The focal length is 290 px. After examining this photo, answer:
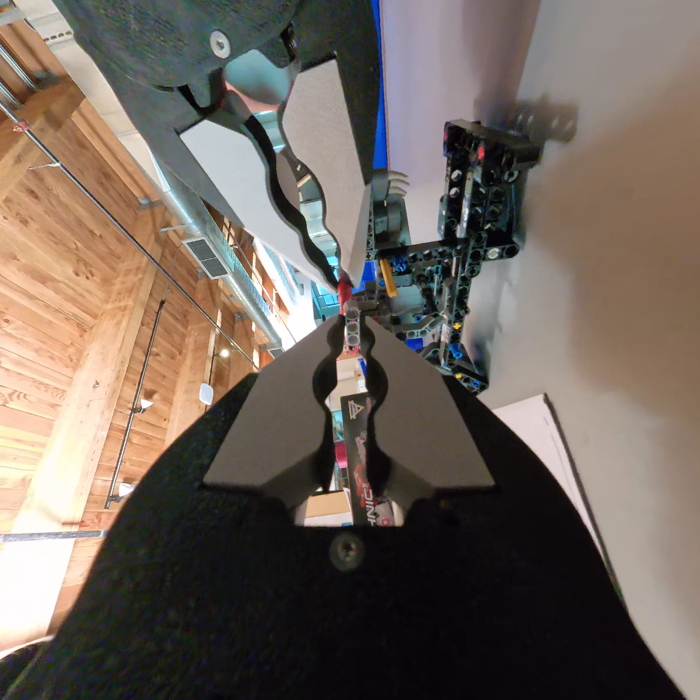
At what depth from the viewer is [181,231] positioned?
438.1cm

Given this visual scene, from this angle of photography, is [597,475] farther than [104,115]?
No

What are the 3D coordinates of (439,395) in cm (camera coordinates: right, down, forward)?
(2.7, 1.4, 8.8)

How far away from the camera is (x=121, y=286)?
3.14 meters

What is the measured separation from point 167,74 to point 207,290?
5.23 m

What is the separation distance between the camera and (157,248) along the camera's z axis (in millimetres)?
3468

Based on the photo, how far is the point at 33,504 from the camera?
2.04m

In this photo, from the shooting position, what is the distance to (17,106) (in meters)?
2.53

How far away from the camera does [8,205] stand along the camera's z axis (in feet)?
7.67

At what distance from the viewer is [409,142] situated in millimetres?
311

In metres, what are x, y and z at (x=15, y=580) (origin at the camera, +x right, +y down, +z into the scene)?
(-1.938, 1.336, 1.701)

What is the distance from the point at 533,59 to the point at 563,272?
77 millimetres

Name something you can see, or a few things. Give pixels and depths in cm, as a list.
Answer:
- white booklet (537,428): 15.0 cm
- pale tabletop (606,303): 9.4 cm
- small grey beam (352,329): 14.0 cm
- black lego assembly (477,234): 13.4 cm
- partly built model (467,257): 14.0 cm

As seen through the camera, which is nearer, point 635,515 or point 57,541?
point 635,515

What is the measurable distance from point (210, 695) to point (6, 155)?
3439 millimetres

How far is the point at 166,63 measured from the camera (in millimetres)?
93

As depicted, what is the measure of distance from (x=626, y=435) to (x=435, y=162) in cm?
22.8

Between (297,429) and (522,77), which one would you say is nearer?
(297,429)
